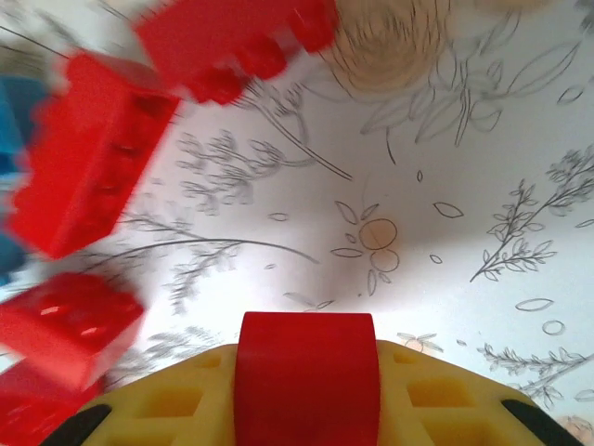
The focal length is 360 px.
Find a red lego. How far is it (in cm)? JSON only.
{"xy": [94, 144], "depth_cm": 10.1}
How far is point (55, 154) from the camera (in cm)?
10.4
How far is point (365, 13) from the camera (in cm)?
10.9
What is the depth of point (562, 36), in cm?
10.2
